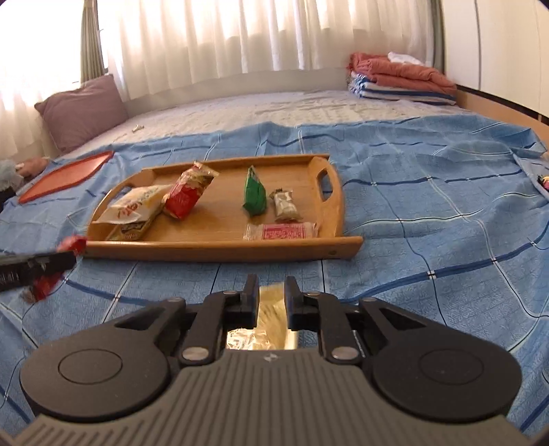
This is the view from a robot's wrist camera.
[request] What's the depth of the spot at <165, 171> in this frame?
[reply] 48.2 cm
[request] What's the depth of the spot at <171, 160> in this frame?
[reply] 55.4 cm
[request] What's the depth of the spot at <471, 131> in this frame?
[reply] 58.4 cm
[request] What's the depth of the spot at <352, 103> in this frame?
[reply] 102.1 cm
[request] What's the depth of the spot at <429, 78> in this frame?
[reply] 98.1 cm
